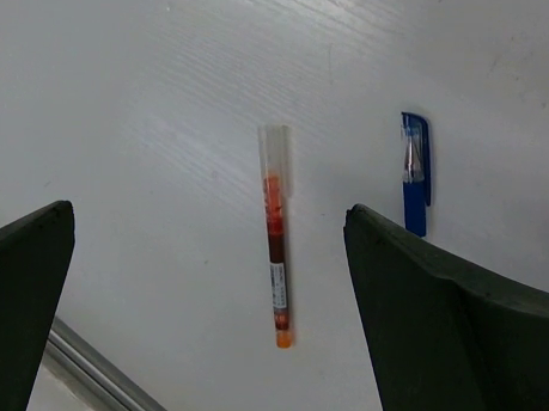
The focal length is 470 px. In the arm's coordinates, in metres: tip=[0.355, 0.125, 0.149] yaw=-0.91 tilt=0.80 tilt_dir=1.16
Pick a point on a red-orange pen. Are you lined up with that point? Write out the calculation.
Red-orange pen: pixel (272, 135)
Where the gripper would land if lowered straight down: (318, 148)
Gap right in the picture ≈ -0.029 m
Gap up in the picture ≈ 0.006 m
Picture right, in the arm's axes = (cos(yaw), sin(yaw)) = (cos(-0.91), sin(-0.91)) = (0.614, -0.790)
Picture up, in the arm's axes = (-sin(yaw), cos(yaw)) = (0.790, 0.614)
Move = gap right · picture right + gap up · picture up = -0.029 · (0.614, -0.790) + 0.006 · (0.790, 0.614) = (-0.013, 0.027) m
Goal = tip + move = (0.355, 0.125) + (-0.013, 0.027) = (0.342, 0.152) m
Length of the move = √((-0.013)² + 0.027²) = 0.030 m
Lined up (within 0.02 m)? 0.030 ≥ 0.02, so no
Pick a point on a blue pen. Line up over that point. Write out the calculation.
Blue pen: pixel (415, 132)
Where the gripper would land if lowered straight down: (318, 148)
Gap right in the picture ≈ 0.050 m
Gap up in the picture ≈ 0.013 m
Picture right, in the arm's axes = (cos(yaw), sin(yaw)) = (cos(-0.91), sin(-0.91)) = (0.614, -0.790)
Picture up, in the arm's axes = (-sin(yaw), cos(yaw)) = (0.790, 0.614)
Move = gap right · picture right + gap up · picture up = 0.050 · (0.614, -0.790) + 0.013 · (0.790, 0.614) = (0.041, -0.032) m
Goal = tip + move = (0.355, 0.125) + (0.041, -0.032) = (0.396, 0.093) m
Length of the move = √(0.041² + (-0.032)²) = 0.052 m
Already lined up (within 0.02 m)? 0.052 ≥ 0.02, so no
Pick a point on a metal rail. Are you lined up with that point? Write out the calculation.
Metal rail: pixel (91, 374)
Where the gripper would land if lowered straight down: (318, 148)
Gap right in the picture ≈ -0.188 m
Gap up in the picture ≈ -0.211 m
Picture right, in the arm's axes = (cos(yaw), sin(yaw)) = (cos(-0.91), sin(-0.91)) = (0.614, -0.790)
Picture up, in the arm's axes = (-sin(yaw), cos(yaw)) = (0.790, 0.614)
Move = gap right · picture right + gap up · picture up = -0.188 · (0.614, -0.790) + (-0.211) · (0.790, 0.614) = (-0.282, 0.019) m
Goal = tip + move = (0.355, 0.125) + (-0.282, 0.019) = (0.073, 0.144) m
Length of the move = √((-0.282)² + 0.019²) = 0.283 m
Lined up (within 0.02 m)? 0.283 ≥ 0.02, so no
